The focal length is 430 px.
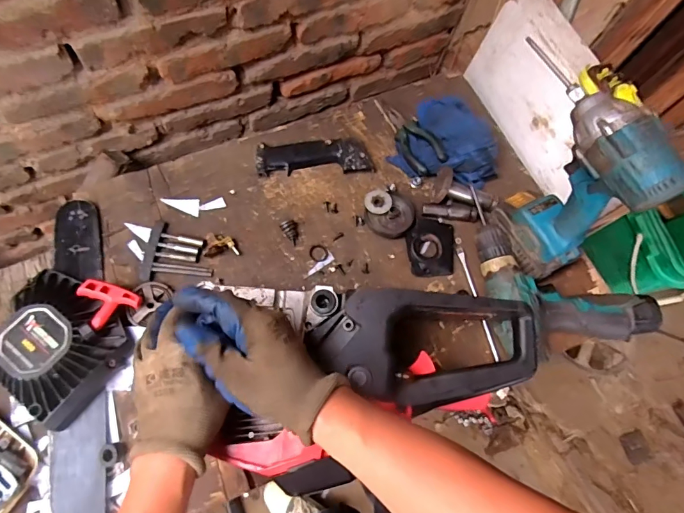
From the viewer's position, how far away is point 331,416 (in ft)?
1.089

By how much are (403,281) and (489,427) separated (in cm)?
98.3

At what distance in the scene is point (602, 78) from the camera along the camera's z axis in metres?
0.626

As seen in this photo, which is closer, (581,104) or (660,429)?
(581,104)

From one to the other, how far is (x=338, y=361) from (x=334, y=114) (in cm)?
44.2

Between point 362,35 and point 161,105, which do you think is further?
point 362,35

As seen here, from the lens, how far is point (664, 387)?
143.8cm

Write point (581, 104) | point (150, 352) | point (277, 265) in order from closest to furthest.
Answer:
point (150, 352) < point (581, 104) < point (277, 265)

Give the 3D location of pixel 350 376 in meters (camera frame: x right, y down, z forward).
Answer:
(0.007, 0.117, 0.420)

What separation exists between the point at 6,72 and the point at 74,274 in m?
0.304

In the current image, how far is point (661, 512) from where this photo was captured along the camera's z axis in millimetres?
1307

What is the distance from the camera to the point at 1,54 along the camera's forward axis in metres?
0.537

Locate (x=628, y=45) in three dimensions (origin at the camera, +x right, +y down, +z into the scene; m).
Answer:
(0.545, -0.406, 0.876)

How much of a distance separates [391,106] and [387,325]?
1.437 feet

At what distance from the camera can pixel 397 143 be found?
0.690m

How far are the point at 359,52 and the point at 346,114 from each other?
0.250 meters

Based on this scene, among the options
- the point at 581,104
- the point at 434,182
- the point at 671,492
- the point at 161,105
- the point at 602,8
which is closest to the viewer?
the point at 581,104

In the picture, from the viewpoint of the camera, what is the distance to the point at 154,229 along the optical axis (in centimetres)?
59.3

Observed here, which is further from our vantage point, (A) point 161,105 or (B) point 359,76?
(B) point 359,76

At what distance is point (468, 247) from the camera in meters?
0.638

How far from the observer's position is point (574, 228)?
0.540 meters

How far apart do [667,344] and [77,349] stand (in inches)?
66.28

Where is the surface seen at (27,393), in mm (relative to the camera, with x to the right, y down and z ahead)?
(-368, 160, 467)
